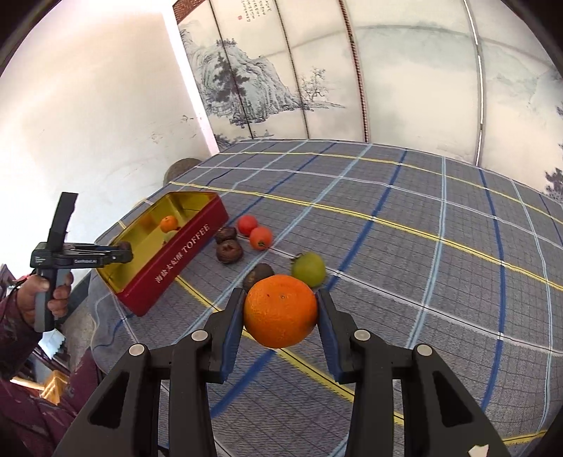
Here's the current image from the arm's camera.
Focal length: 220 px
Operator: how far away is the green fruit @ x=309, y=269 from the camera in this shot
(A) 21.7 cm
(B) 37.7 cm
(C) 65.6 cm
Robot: A
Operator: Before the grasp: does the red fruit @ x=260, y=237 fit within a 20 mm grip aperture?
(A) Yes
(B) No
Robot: B
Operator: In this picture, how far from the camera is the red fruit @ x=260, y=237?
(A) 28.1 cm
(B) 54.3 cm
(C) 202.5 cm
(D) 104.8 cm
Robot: A
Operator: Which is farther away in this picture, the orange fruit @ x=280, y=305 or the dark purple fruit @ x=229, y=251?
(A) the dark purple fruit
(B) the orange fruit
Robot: A
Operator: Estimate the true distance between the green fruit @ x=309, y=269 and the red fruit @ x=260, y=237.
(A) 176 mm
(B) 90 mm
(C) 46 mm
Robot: B
